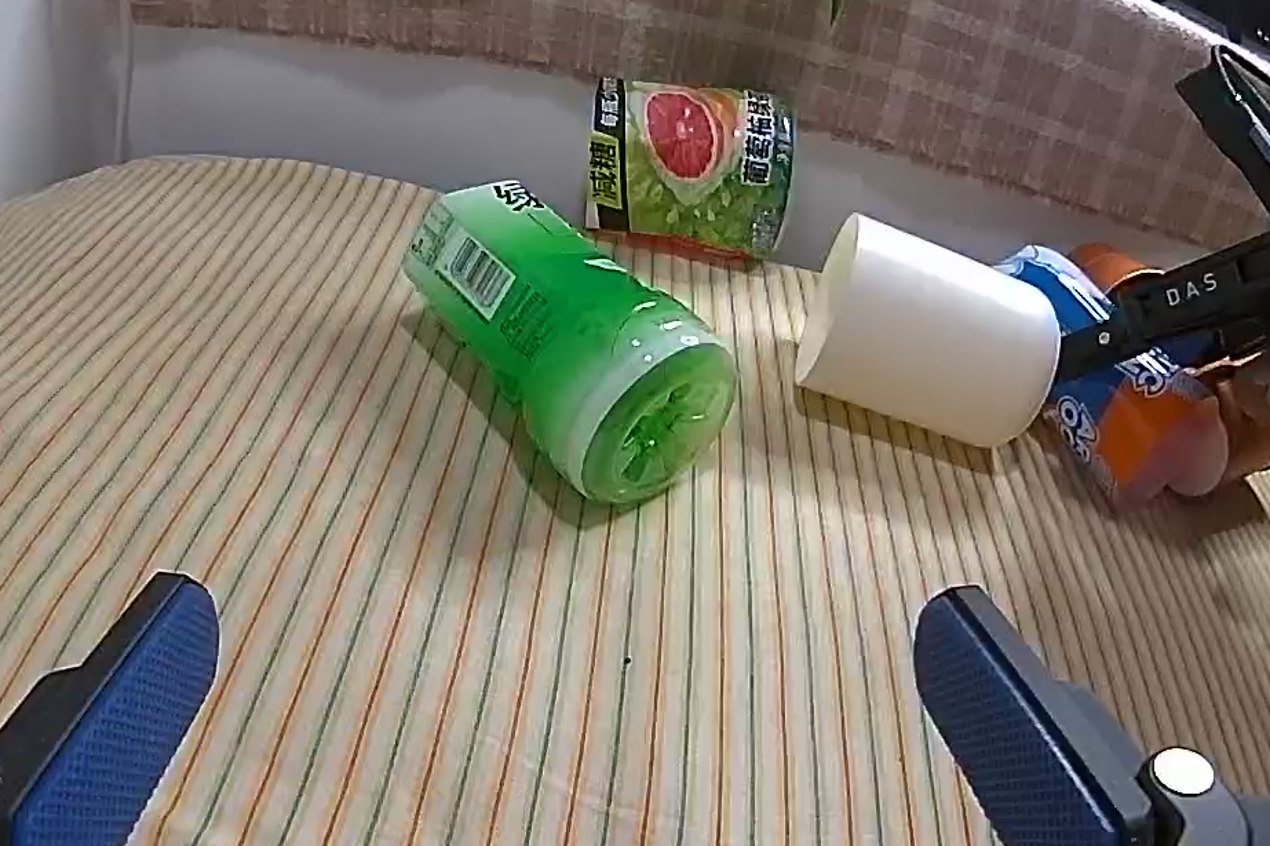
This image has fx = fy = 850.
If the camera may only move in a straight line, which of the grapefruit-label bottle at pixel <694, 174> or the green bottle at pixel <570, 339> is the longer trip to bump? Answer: The grapefruit-label bottle.
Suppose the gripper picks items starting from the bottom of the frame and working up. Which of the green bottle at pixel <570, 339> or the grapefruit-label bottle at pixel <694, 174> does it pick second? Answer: The grapefruit-label bottle.
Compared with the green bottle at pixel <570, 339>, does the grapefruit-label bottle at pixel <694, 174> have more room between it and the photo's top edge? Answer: No.
